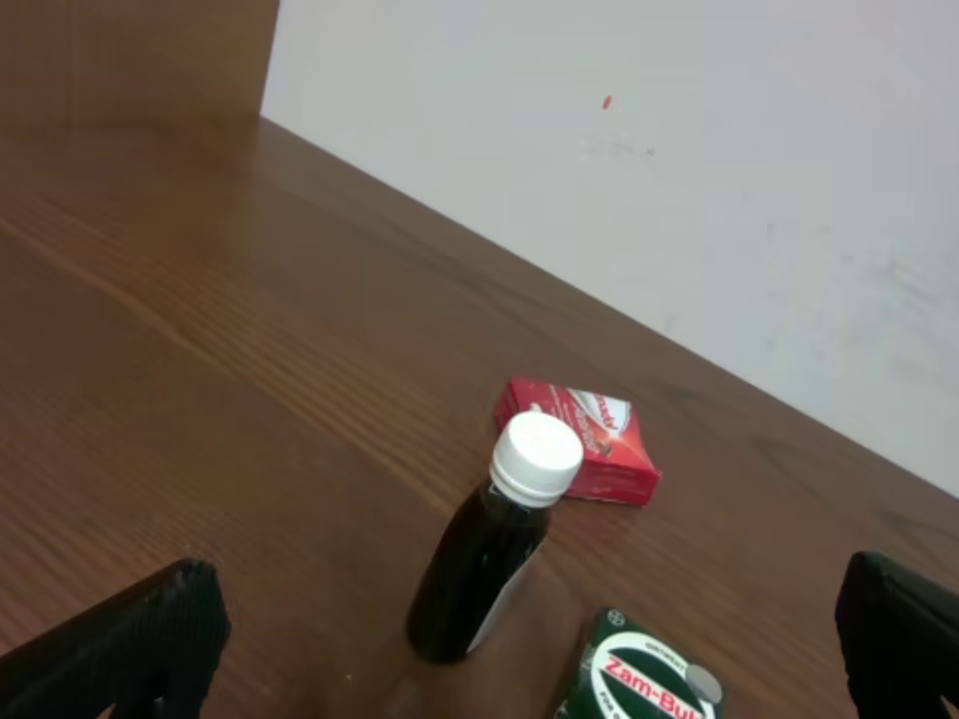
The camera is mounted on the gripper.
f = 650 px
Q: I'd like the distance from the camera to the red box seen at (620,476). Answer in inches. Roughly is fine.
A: 15 in.
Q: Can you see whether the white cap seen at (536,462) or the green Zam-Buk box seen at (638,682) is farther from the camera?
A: The green Zam-Buk box.
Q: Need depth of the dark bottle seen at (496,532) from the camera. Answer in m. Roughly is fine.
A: 0.23 m.
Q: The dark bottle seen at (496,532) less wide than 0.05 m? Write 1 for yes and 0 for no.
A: 1
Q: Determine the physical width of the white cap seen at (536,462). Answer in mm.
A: 29 mm.
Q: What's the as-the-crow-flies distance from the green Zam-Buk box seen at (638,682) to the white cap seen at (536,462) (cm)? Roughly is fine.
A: 12 cm.
